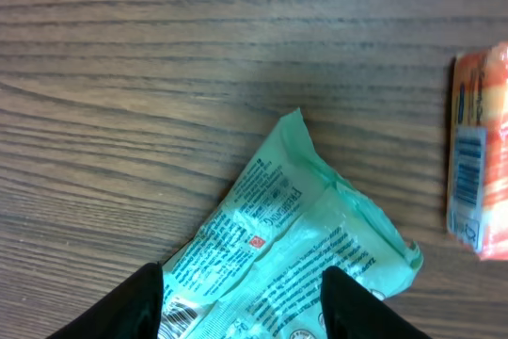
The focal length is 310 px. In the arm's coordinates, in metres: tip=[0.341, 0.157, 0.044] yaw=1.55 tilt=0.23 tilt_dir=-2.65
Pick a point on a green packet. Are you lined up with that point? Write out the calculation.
Green packet: pixel (294, 224)
Spot straight below the gripper: (252, 240)
Offset right in the picture ~ 0.017 m
Offset up in the picture ~ 0.008 m
Picture right, in the arm's axes = (cos(yaw), sin(yaw)) = (cos(1.55), sin(1.55)) = (0.021, 1.000)
Picture up, in the arm's axes = (-sin(yaw), cos(yaw)) = (-1.000, 0.021)
Move = offset right * picture right + offset up * picture up = 0.017 * (0.021, 1.000) + 0.008 * (-1.000, 0.021) = (-0.008, 0.017) m
Goal = tip + move = (0.341, 0.157) + (-0.008, 0.017) = (0.333, 0.174) m
Length of the move = sqrt((-0.008)**2 + 0.017**2) = 0.019 m
Lined up (within 0.02 m)? 0.019 < 0.02, so yes
